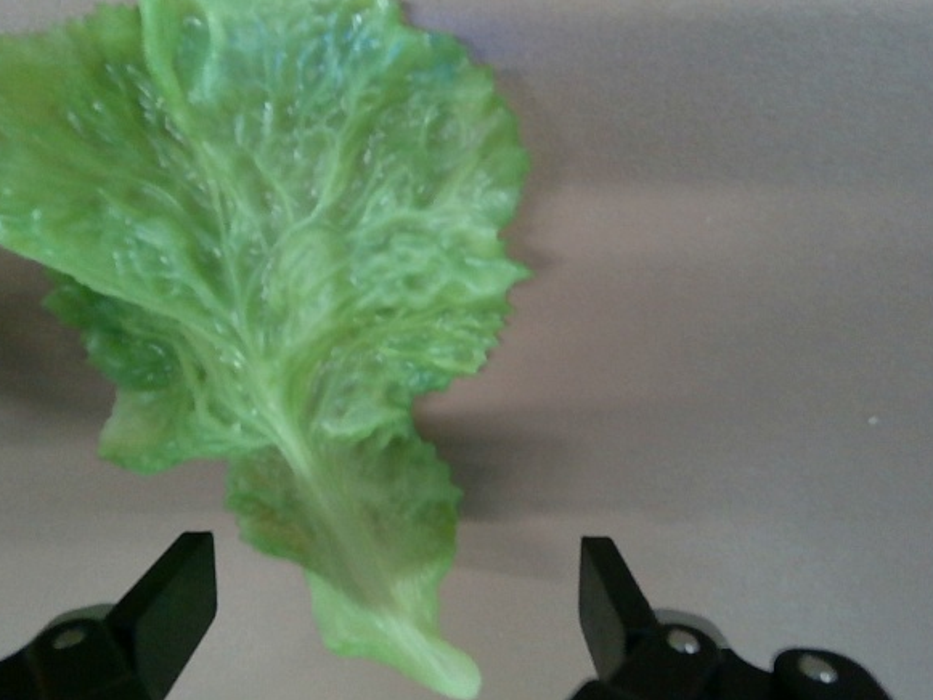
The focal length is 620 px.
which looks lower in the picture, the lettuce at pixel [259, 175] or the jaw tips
the jaw tips

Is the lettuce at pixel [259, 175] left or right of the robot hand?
left

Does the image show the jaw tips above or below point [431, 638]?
above

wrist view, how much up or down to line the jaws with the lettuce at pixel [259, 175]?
up: 9.3 cm

